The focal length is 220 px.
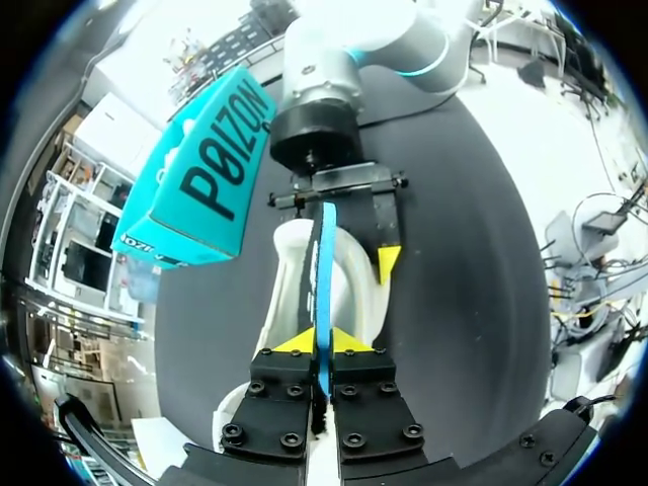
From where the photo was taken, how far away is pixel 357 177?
186 mm

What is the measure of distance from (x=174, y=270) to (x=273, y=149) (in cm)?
39.7

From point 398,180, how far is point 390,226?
0.045m

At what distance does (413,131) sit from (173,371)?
24.10 inches

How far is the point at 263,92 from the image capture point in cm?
38.7

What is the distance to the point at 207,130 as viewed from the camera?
252mm

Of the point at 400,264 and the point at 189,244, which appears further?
the point at 189,244

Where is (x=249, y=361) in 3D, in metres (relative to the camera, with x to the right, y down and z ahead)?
(-0.101, 0.151, 0.245)

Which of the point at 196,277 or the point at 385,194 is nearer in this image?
the point at 385,194

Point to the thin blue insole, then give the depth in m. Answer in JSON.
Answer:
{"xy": [325, 268], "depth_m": 0.108}

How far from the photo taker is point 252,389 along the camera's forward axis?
6.4cm

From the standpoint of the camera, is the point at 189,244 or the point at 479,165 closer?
the point at 479,165

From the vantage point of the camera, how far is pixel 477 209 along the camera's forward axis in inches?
7.72

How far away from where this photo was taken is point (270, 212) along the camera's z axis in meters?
0.315

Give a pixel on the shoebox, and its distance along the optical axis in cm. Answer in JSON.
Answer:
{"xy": [203, 182], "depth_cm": 25.1}

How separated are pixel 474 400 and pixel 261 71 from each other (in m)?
3.372

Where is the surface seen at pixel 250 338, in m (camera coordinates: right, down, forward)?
(-0.099, 0.120, 0.256)

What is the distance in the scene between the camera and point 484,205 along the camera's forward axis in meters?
0.194

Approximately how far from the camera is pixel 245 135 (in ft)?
1.099
